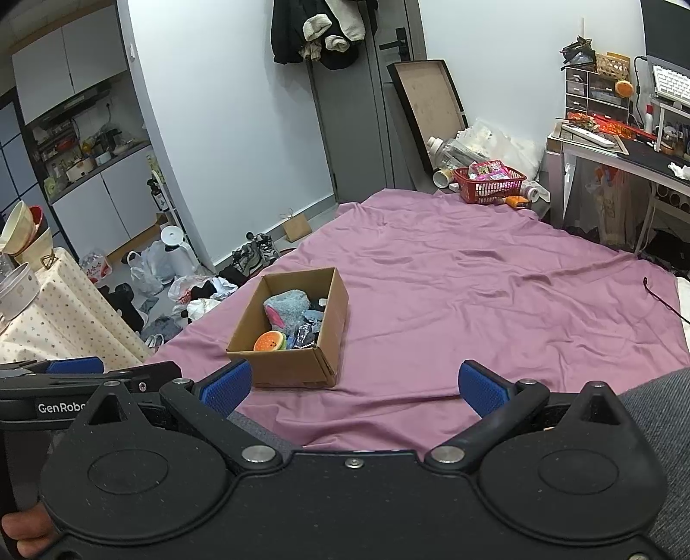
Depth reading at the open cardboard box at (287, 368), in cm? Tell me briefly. Maybe 45.4 cm.
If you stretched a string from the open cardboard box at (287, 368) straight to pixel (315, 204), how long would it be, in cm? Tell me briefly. ~160.1 cm
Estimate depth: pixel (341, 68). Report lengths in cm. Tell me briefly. 131.7 cm or so.
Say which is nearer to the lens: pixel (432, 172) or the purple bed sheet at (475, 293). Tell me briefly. the purple bed sheet at (475, 293)
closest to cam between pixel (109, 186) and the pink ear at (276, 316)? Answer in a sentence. The pink ear at (276, 316) is closer to the camera.
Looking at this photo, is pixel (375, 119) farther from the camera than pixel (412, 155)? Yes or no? yes
